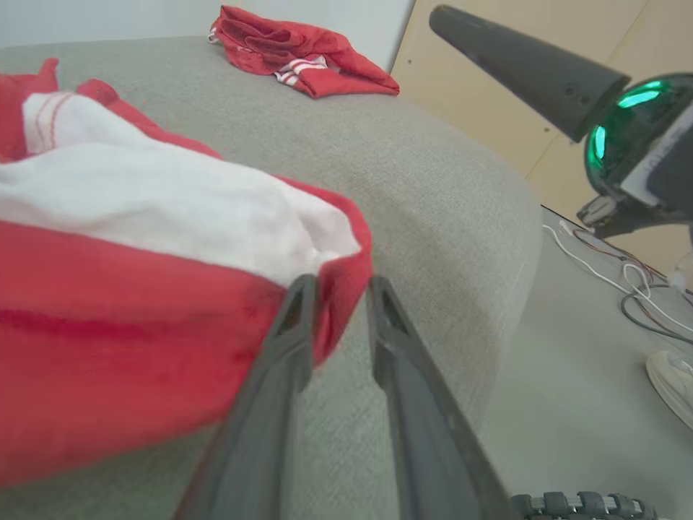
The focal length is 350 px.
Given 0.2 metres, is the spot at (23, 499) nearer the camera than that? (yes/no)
Yes
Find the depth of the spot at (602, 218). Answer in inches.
5.0
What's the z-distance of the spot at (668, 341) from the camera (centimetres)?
108.6
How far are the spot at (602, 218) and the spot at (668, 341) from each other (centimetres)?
135.3
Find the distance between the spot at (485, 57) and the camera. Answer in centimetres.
13.8
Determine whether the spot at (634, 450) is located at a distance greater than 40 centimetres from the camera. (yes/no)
Yes
